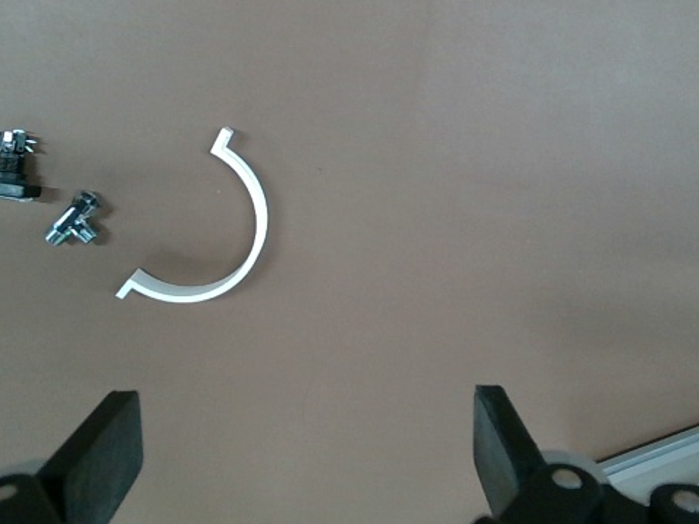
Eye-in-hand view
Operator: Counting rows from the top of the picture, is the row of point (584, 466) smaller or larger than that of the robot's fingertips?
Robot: Larger
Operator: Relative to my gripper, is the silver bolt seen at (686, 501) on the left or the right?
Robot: Right
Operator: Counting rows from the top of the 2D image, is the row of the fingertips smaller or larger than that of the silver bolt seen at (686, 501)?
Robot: Smaller
